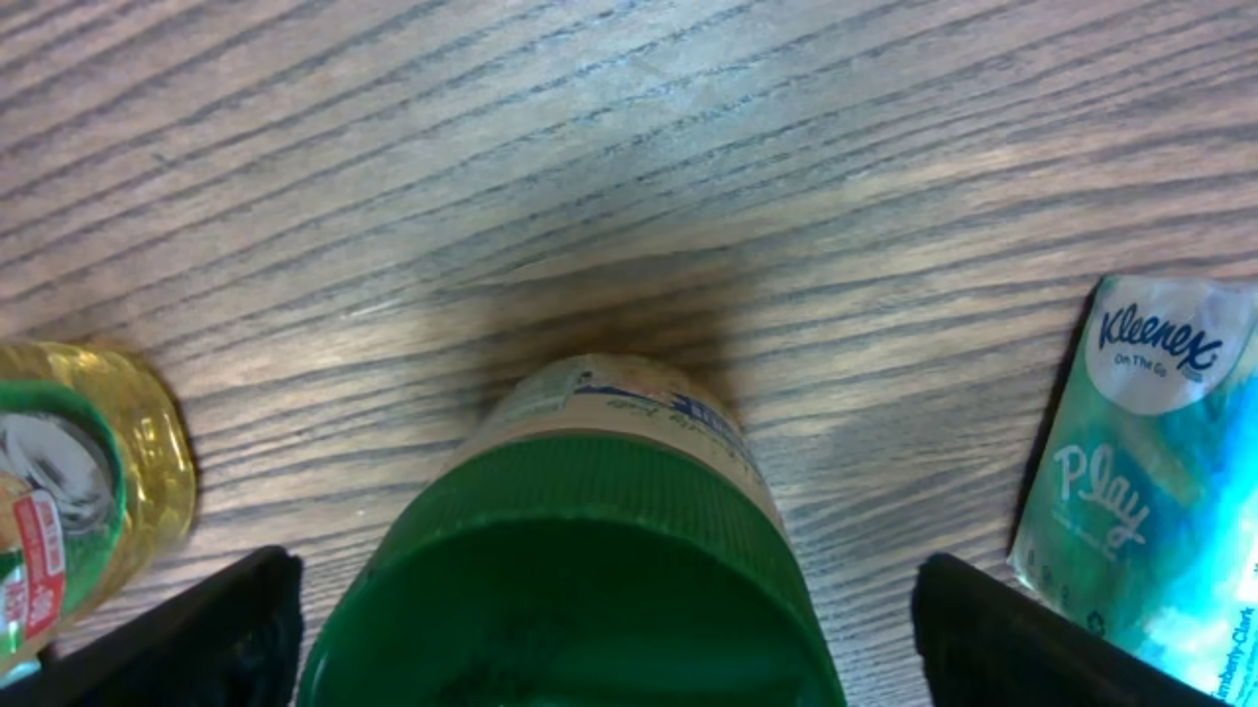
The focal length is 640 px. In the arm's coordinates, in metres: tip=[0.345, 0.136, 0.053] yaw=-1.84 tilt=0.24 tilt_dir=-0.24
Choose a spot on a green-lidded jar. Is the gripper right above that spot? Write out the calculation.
Green-lidded jar: pixel (578, 580)
Spot straight below the gripper: (621, 584)
Gap right in the image ≈ -0.004 m
Gap up in the image ≈ 0.015 m
Image right, in the arm's axes = (cos(yaw), sin(yaw)) = (cos(-1.84), sin(-1.84)) = (-0.266, -0.964)
Image up, in the arm's axes = (-sin(yaw), cos(yaw)) = (0.964, -0.266)
Move = gap right × image right + gap up × image up = -0.004 × (-0.266, -0.964) + 0.015 × (0.964, -0.266) = (0.016, 0.000) m
Target = tip + move = (0.345, 0.136) + (0.016, 0.000) = (0.361, 0.136) m
Distance to move = √(0.016² + 0.000²) = 0.016 m
Lined up (within 0.02 m)? 0.016 < 0.02, so yes
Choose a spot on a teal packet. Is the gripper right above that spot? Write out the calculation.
Teal packet: pixel (1133, 556)
Spot straight below the gripper: (621, 584)
Gap right in the image ≈ 0.094 m
Gap up in the image ≈ -0.006 m (measured in the arm's xy plane; from this camera angle, the point appears above the landing spot)
Image right, in the arm's axes = (cos(yaw), sin(yaw)) = (cos(-1.84), sin(-1.84)) = (-0.266, -0.964)
Image up, in the arm's axes = (-sin(yaw), cos(yaw)) = (0.964, -0.266)
Move = gap right × image right + gap up × image up = 0.094 × (-0.266, -0.964) + (-0.006) × (0.964, -0.266) = (-0.031, -0.089) m
Target = tip + move = (0.345, 0.136) + (-0.031, -0.089) = (0.314, 0.047) m
Distance to move = √((-0.031)² + (-0.089)²) = 0.094 m
Lined up (within 0.02 m)? 0.094 ≥ 0.02, so no
